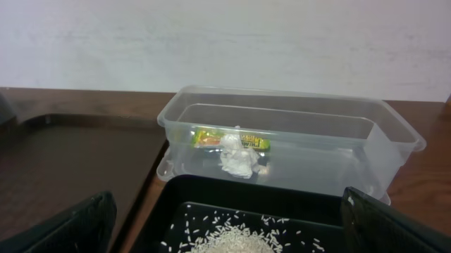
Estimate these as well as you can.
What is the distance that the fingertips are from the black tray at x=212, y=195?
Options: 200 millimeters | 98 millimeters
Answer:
200 millimeters
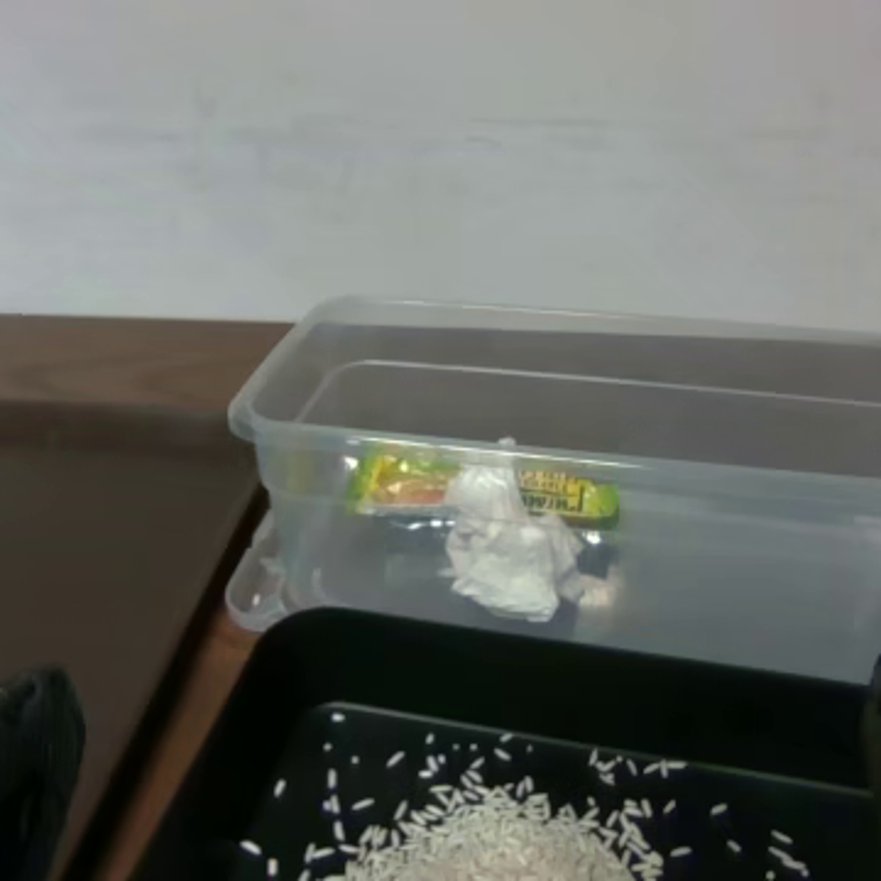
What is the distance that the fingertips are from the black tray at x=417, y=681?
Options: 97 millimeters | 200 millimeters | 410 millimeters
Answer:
200 millimeters
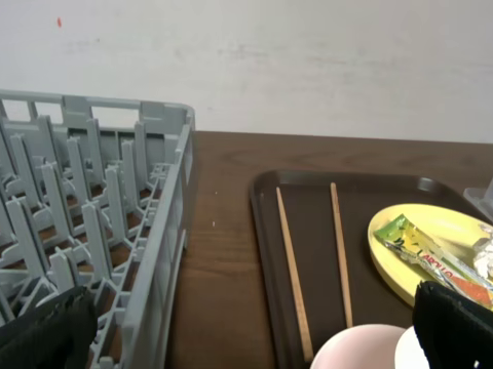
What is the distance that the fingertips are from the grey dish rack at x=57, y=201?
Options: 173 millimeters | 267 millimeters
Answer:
267 millimeters
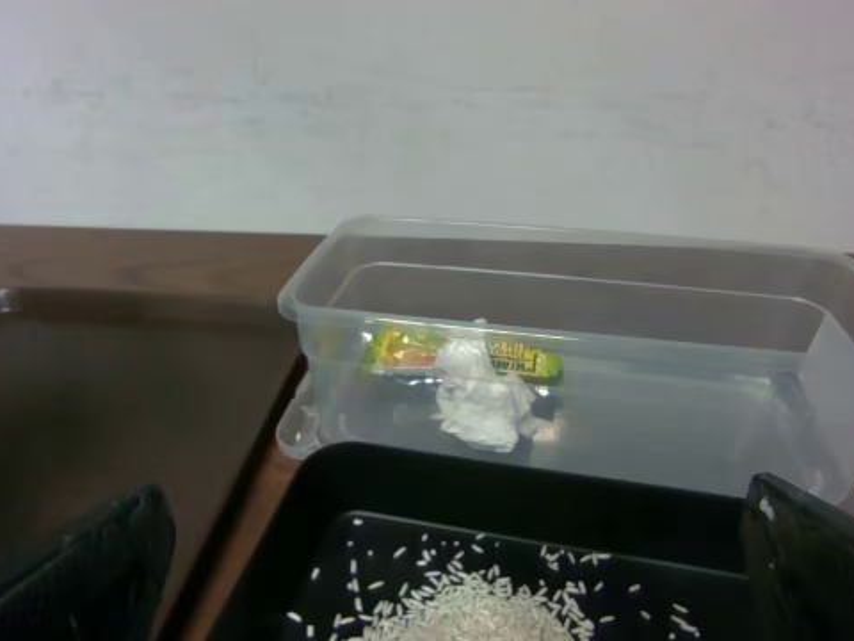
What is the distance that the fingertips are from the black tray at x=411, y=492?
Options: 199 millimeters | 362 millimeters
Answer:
199 millimeters
